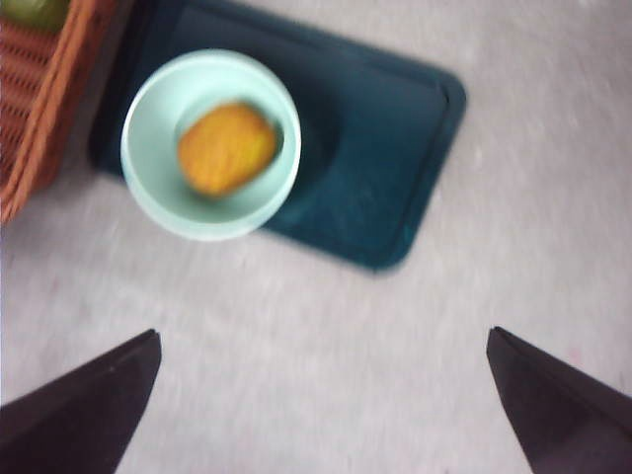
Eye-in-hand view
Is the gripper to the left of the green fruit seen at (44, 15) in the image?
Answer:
no
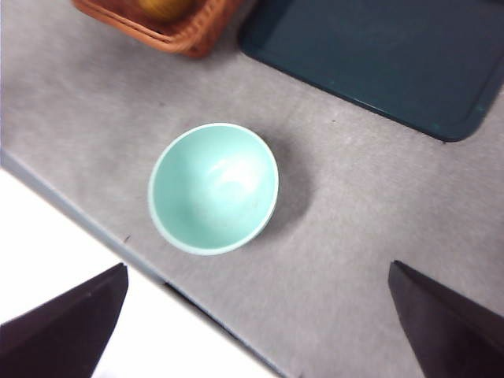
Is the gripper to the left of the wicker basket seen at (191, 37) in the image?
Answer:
no
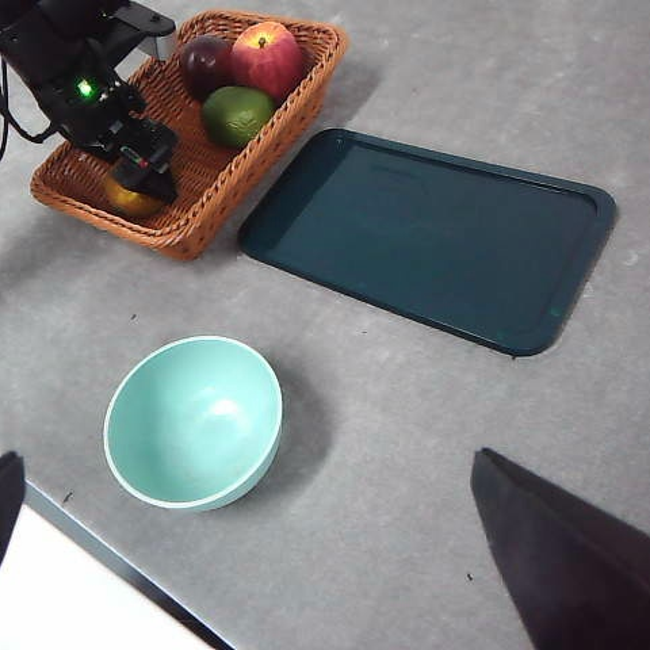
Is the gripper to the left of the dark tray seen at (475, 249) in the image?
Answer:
yes
